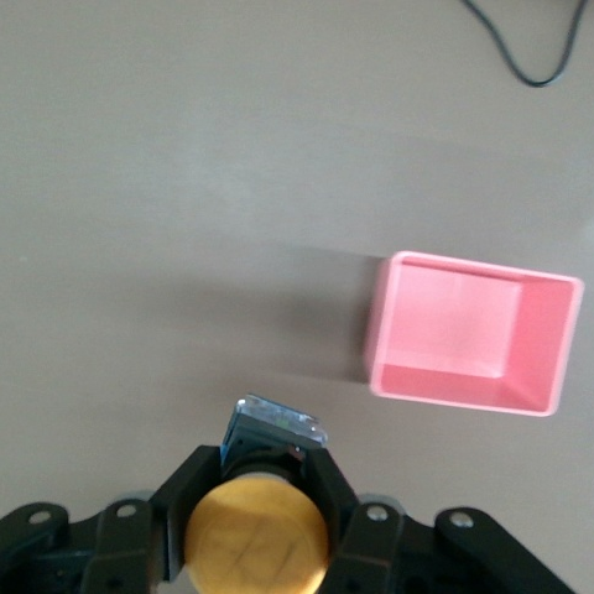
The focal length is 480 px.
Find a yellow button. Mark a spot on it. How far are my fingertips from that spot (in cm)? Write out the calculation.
Where the fingertips would meet: pixel (266, 473), depth ≈ 16.4 cm
Yellow button: pixel (258, 535), depth ≈ 12.3 cm
Ahead = object depth - fingertip depth = 12.3 - 16.4 = -4.1 cm
Right of the fingertips ≈ 0.1 cm
Down from the fingertips ≈ 0.1 cm
Total distance = sqrt(ahead^2 + right^2 + down^2) = sqrt((-4.1)^2 + 0.1^2 + 0.1^2) = 4.1 cm
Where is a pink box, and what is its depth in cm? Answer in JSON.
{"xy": [472, 334], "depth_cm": 42.4}
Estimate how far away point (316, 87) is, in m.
0.39
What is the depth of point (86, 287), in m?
0.40
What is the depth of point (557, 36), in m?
0.40
